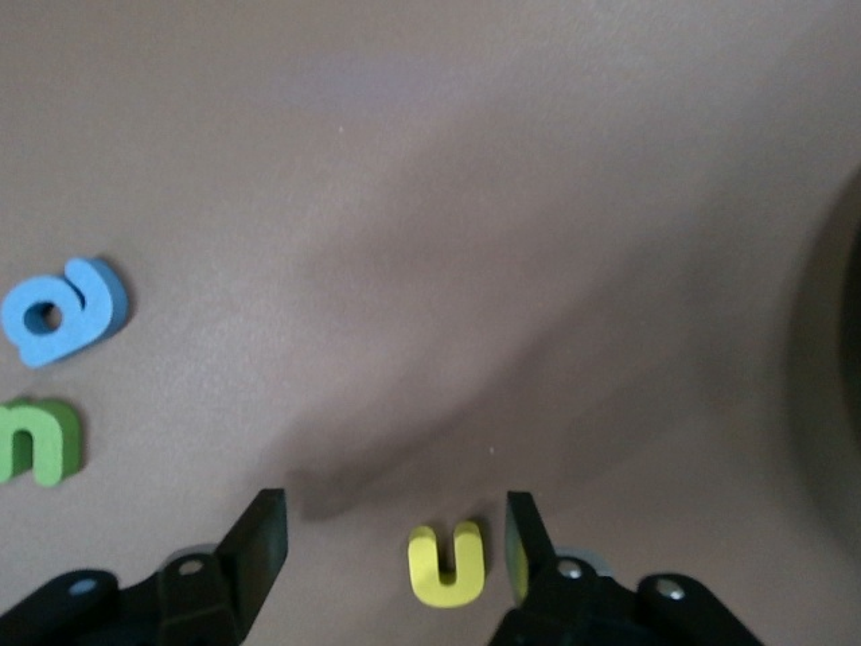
Is the separation between the blue letter at (x=59, y=314) and the tool tip below 7 cm? (yes/no)
no
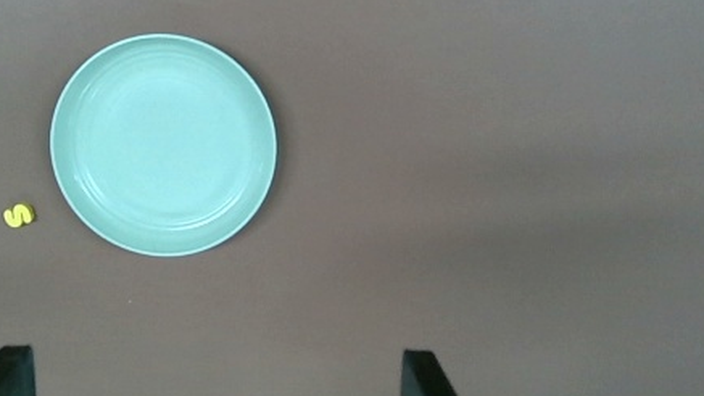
Is the separation between the green plate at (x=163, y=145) and the tool tip below 30 cm? (yes/no)
no
